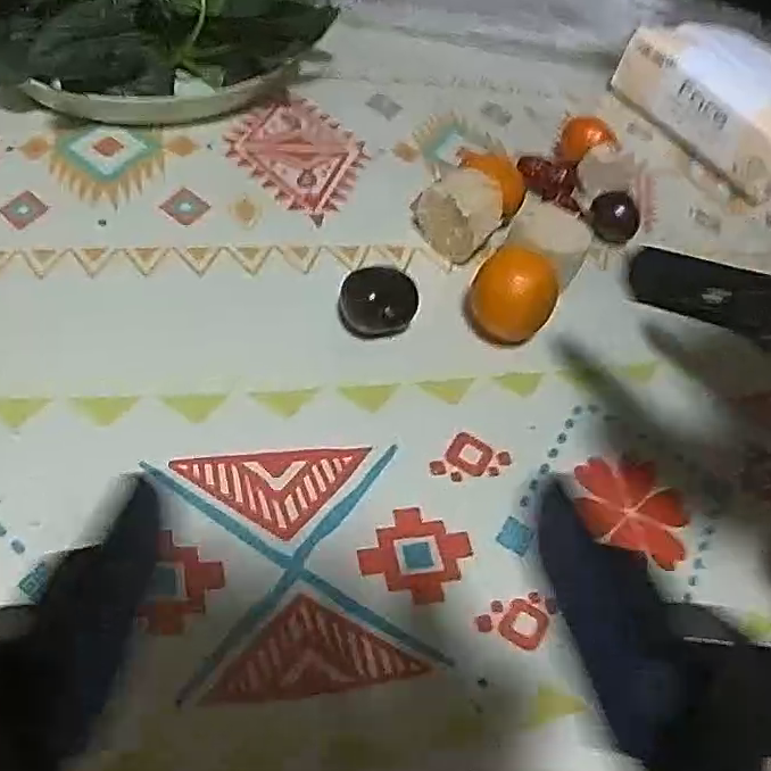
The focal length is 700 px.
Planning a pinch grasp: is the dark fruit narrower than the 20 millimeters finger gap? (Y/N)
N
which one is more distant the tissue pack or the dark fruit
Looking at the tissue pack and the dark fruit, the one further back is the tissue pack.
